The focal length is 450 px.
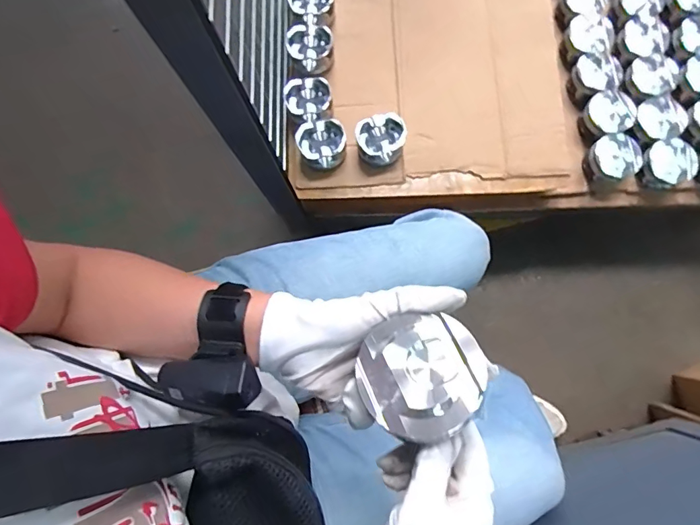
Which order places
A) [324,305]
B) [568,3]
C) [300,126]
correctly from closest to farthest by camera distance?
[324,305]
[300,126]
[568,3]

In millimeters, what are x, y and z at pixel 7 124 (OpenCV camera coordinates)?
(-715, -288, 947)

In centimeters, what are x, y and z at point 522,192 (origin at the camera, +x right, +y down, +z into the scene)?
(31.4, -12.7, 81.9)

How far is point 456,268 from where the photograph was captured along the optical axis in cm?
55.8

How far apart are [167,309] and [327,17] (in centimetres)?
73.8

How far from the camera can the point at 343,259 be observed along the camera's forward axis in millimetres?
520

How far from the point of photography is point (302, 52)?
0.863 meters

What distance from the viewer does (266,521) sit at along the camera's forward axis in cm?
28.4

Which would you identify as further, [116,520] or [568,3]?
[568,3]

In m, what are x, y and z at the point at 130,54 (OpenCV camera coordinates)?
(-0.342, -0.326, 0.707)

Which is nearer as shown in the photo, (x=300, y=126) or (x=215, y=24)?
(x=215, y=24)

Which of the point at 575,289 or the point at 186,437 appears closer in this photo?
the point at 186,437

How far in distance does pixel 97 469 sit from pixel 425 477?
18.6cm

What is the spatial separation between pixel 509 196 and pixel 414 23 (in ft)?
1.331

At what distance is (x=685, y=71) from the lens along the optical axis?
0.869 metres

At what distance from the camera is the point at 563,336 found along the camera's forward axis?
3.456 ft

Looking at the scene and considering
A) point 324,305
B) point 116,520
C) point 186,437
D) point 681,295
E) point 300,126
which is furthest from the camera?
point 681,295

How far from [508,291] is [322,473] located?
2.400 ft

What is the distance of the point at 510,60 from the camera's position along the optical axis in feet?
2.855

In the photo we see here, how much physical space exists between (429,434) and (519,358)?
0.851 metres

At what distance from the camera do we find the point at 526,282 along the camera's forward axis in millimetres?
1062

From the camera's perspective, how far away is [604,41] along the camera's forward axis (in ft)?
2.895

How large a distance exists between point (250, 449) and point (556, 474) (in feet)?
1.389
